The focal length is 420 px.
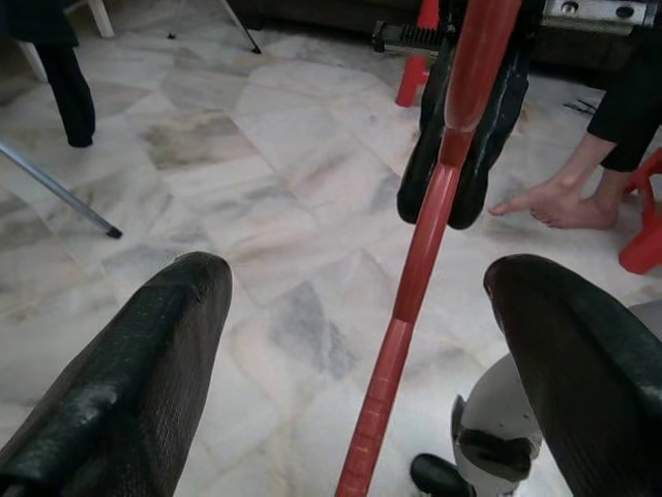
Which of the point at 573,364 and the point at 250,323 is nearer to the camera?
the point at 573,364

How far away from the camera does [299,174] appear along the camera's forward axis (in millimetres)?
1313

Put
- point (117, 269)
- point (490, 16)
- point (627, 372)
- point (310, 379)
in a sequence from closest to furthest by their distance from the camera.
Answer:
point (627, 372) < point (490, 16) < point (310, 379) < point (117, 269)

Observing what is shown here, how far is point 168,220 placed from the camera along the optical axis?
117.8 centimetres

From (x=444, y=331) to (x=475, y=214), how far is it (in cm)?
85.2

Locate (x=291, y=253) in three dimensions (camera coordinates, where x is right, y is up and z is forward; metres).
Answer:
(-0.116, -0.015, 1.116)

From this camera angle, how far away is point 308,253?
3.667ft

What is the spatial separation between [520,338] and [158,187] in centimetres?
131.6

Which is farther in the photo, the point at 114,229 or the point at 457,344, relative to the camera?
the point at 114,229

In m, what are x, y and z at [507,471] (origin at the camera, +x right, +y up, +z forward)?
(0.161, -0.209, 0.392)

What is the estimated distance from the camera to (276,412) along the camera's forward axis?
2.816ft

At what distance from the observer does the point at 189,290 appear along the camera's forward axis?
7.6 centimetres

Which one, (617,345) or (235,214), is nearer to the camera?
(617,345)

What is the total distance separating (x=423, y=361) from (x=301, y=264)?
386 mm

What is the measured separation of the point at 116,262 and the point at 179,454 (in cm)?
114.4

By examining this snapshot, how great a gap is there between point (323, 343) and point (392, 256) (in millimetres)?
309

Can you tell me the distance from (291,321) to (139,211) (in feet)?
1.872

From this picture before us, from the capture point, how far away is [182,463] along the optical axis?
0.247 ft

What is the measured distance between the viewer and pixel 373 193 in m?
1.270

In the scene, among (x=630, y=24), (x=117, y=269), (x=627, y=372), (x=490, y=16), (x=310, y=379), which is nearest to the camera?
(x=627, y=372)

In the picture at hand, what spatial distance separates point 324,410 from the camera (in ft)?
2.828

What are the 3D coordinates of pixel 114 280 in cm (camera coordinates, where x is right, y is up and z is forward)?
(-55.2, -8.2, 104.7)

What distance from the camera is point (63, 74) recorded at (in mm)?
1049
